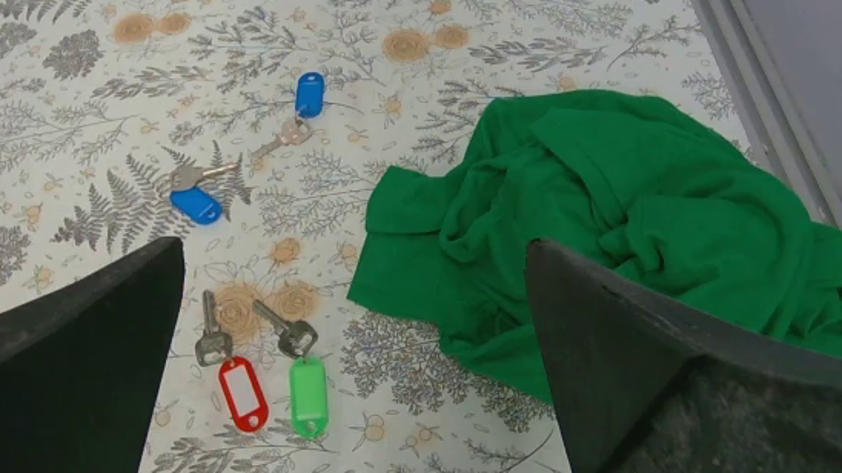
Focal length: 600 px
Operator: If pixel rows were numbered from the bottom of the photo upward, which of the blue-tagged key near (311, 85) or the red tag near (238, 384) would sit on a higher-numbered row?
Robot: the blue-tagged key
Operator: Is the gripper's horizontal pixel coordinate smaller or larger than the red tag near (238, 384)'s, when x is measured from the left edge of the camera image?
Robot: larger
